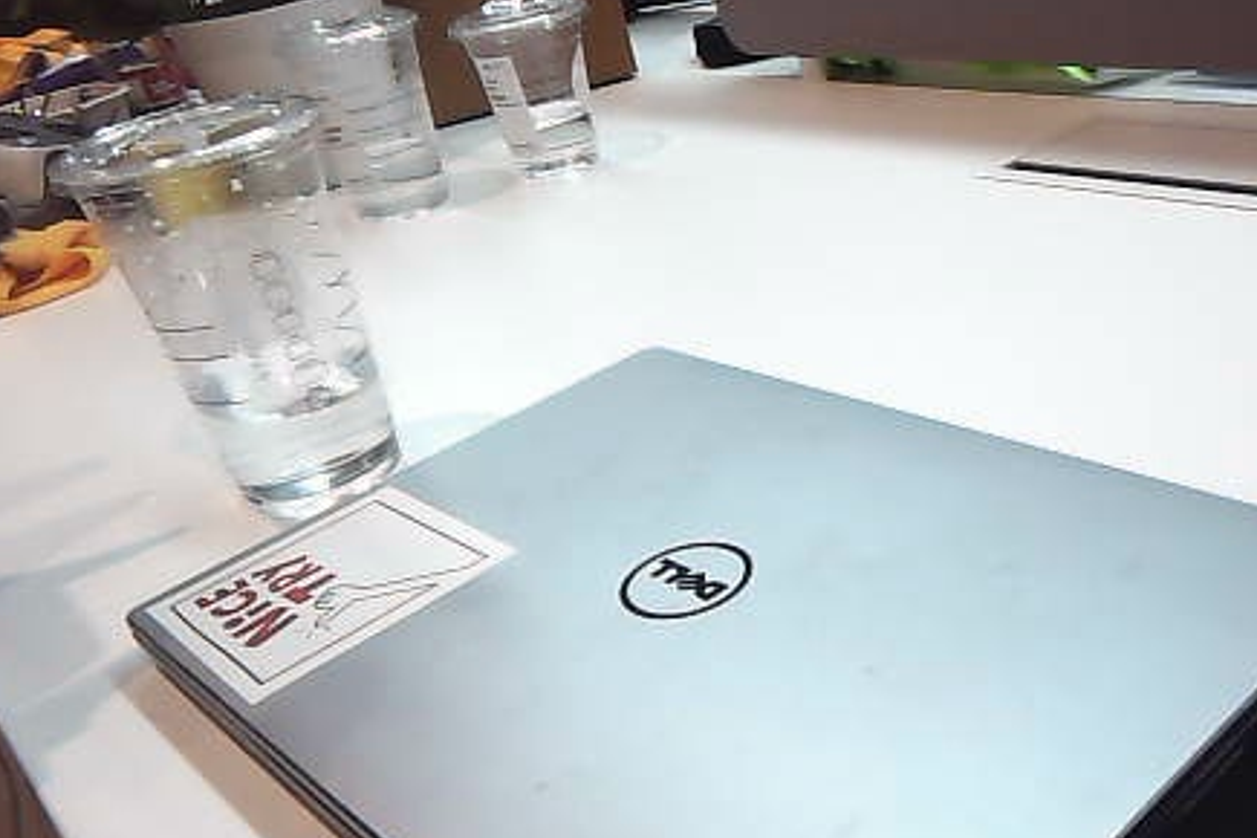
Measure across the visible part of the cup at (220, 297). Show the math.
Actual span ≈ 15.3 cm
Opposite edges: (176, 112), (273, 513)
Span in the image = √((273 − 176)² + (513 − 112)²) = 413 px
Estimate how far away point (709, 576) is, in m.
0.390
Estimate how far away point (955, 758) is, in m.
0.303
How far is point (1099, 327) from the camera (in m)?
0.545
